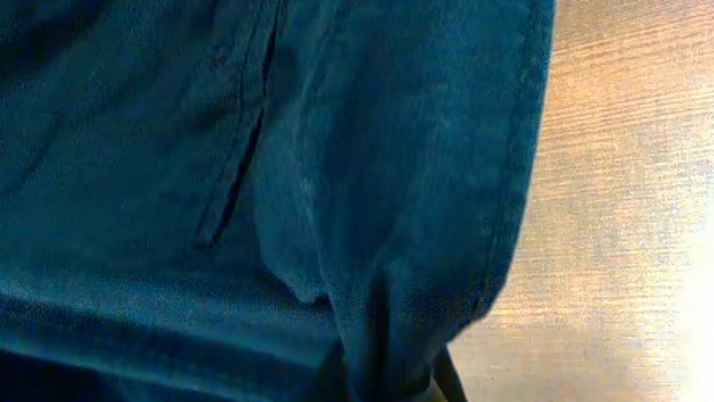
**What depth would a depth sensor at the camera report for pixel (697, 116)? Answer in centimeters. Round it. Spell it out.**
Nineteen centimetres.

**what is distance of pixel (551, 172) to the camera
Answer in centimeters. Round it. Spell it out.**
Twenty-two centimetres.

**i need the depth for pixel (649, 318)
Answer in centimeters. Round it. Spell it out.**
Twenty-two centimetres.

